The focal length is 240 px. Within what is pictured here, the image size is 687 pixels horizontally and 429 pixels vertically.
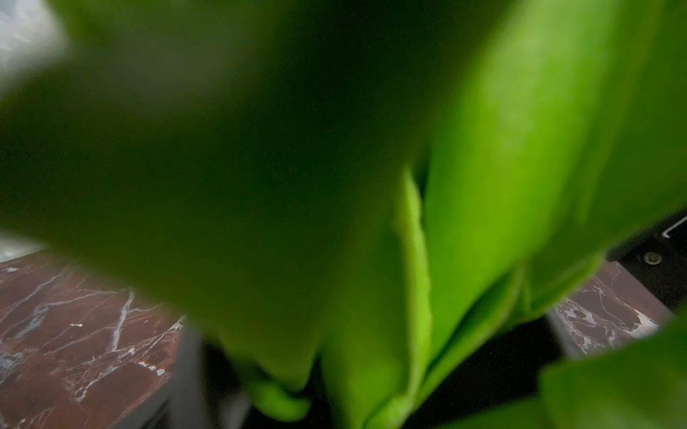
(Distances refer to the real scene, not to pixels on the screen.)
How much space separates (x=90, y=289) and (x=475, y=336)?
0.40 metres

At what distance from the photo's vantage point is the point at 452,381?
0.07 metres

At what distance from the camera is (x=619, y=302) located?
0.35 meters

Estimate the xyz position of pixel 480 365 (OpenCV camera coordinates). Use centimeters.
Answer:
(3.6, 3.7, 6.3)

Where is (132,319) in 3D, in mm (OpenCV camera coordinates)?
(-224, 106, 256)

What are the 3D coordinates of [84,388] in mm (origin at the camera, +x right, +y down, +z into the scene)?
(-220, 140, 205)

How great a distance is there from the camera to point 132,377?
215 mm

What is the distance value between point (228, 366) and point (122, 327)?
0.944 feet

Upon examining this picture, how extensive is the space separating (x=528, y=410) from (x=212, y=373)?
2.77 inches

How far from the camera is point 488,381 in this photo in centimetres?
7.1

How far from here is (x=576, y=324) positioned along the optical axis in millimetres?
309

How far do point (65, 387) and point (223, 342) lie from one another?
10.90 inches

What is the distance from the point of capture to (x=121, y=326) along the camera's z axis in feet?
0.82

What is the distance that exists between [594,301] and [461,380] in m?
0.44

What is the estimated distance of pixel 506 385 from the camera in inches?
2.61

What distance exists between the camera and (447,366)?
0.05 metres

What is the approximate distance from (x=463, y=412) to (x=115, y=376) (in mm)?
291

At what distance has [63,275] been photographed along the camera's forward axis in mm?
291
